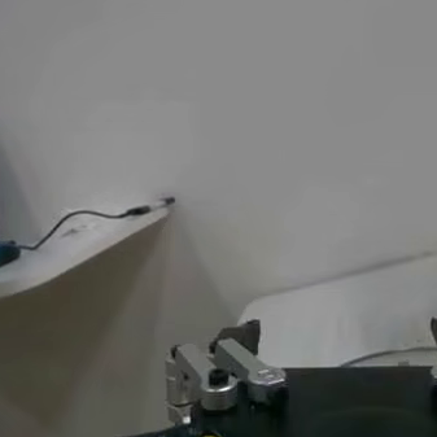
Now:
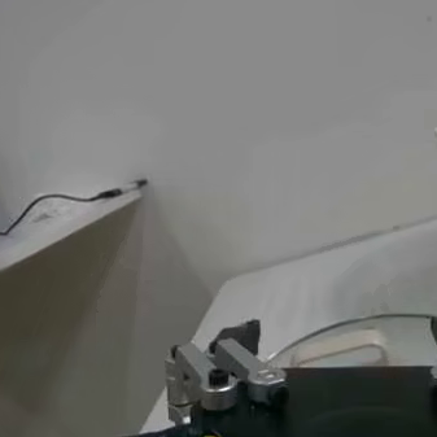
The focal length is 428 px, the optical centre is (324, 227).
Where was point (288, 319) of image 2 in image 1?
[316, 347]
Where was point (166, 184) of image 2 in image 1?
[193, 201]
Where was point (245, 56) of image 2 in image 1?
[278, 77]
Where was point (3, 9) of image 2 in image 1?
[44, 28]
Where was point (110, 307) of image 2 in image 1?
[132, 325]
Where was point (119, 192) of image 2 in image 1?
[148, 209]
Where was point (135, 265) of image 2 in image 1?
[159, 282]
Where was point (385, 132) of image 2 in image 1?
[418, 156]
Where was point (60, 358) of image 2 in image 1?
[79, 374]
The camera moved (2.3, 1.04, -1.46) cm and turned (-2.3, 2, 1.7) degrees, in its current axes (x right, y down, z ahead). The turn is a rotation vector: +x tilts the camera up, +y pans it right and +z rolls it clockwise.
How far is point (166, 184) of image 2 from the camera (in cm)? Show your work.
Same point in image 1: (193, 201)
Lens distortion: small
Without the rotation = (193, 201) rotated by (2.3, -2, -1.7) degrees = (175, 187)
Shift in x = 175 − 166 = 9 px, too small to triangulate
Estimated depth ≈ 76.7 cm
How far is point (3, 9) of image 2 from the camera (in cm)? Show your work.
Same point in image 1: (44, 28)
Lens distortion: too large to triangulate
Estimated depth ≈ 69.8 cm
